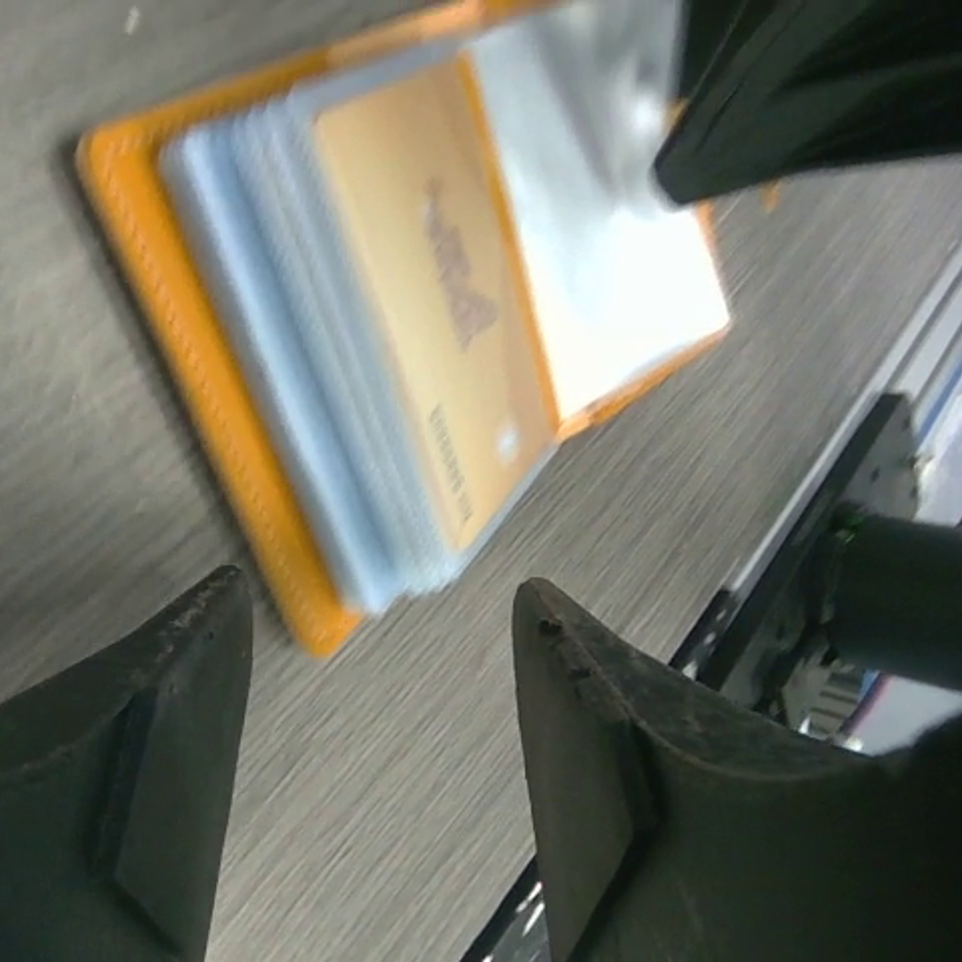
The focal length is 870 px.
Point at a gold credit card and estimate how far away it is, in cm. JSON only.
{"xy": [401, 139], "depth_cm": 15.4}
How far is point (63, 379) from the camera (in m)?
0.138
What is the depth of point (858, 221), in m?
0.353
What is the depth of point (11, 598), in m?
0.137
